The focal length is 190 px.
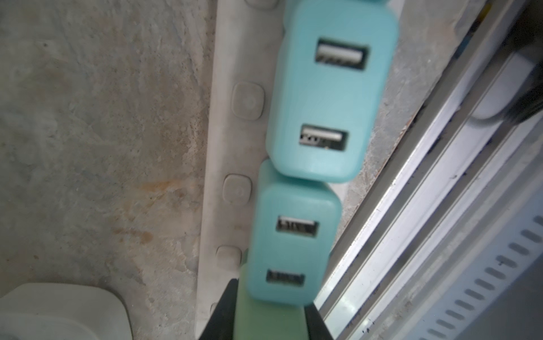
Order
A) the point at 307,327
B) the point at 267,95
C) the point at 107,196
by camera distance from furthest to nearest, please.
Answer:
the point at 107,196 → the point at 267,95 → the point at 307,327

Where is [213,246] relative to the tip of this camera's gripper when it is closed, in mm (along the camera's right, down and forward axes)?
(-28, -14, 19)

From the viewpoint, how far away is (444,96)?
0.116 metres

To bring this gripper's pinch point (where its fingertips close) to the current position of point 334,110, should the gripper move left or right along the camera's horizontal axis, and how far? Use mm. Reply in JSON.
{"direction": "right", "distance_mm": 19}

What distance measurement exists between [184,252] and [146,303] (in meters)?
0.063

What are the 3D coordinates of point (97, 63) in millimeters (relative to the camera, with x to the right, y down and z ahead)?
(-98, -66, 114)

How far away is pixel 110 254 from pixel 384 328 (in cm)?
23.7

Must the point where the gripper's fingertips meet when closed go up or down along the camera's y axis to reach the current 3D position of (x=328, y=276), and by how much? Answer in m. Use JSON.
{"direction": "down", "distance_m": 0.022}

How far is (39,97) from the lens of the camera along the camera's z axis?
119 millimetres

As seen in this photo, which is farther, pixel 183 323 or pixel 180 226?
pixel 183 323

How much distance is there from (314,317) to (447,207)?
134mm

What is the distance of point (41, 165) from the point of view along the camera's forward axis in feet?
0.432

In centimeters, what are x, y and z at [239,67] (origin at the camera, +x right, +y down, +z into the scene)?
(-1.0, -4.8, 8.6)

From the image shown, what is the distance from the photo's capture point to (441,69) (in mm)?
112

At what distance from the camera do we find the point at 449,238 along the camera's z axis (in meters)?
0.139

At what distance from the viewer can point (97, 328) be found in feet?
0.456

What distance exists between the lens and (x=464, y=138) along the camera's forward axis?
0.122 meters

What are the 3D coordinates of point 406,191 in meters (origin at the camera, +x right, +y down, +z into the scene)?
(0.101, 0.007, 0.132)

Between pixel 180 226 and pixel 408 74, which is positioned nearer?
pixel 408 74

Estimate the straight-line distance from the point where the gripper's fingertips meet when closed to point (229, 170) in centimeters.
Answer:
5.8

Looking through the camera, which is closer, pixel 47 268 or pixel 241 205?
pixel 241 205

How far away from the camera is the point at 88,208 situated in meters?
0.141

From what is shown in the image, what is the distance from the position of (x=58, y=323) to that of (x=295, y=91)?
210mm

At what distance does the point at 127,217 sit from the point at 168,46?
0.113 meters

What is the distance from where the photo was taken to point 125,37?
0.359 feet

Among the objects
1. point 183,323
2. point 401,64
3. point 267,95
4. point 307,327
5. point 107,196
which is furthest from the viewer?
point 183,323

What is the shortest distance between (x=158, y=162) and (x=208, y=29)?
0.083 meters
